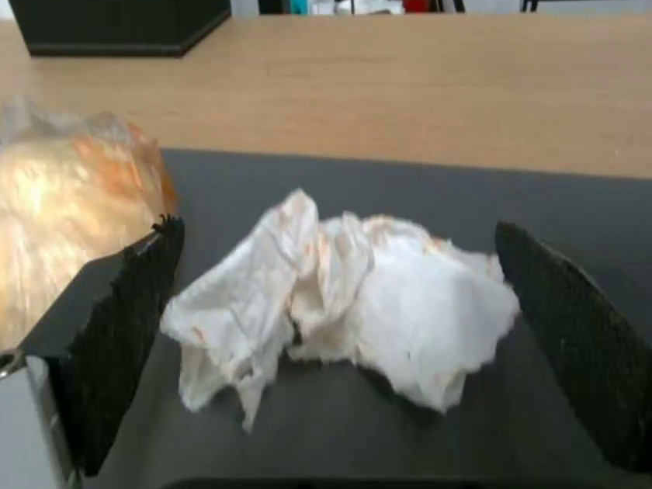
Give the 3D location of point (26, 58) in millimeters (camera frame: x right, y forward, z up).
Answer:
(-360, 431, 168)

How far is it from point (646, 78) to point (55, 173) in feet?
1.234

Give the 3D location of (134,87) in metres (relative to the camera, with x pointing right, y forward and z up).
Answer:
(-0.179, 0.341, 0.110)

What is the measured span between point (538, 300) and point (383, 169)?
131 mm

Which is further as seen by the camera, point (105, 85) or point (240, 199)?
point (105, 85)

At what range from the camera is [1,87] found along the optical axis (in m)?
0.369

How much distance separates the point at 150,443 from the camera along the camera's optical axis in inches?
5.04

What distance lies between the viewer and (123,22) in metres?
0.364

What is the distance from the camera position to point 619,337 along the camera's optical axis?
80 mm

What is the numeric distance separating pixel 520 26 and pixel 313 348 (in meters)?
0.373

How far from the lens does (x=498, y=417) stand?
0.419 ft

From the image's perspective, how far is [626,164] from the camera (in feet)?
0.704

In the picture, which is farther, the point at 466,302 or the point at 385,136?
the point at 385,136

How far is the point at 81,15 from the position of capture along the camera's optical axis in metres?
0.367

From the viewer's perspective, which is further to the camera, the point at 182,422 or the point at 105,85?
the point at 105,85

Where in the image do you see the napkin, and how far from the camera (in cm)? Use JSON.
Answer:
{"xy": [350, 302], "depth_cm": 13.0}

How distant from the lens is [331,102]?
0.295 metres

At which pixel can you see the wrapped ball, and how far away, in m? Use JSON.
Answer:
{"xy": [46, 216], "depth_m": 0.127}

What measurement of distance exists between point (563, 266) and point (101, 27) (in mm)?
434
